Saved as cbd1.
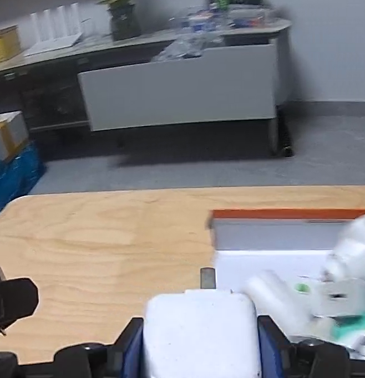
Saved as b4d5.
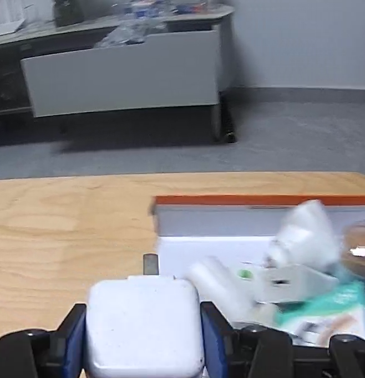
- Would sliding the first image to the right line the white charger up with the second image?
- no
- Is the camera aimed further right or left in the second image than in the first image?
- right
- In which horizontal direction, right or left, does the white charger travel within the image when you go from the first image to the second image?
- left
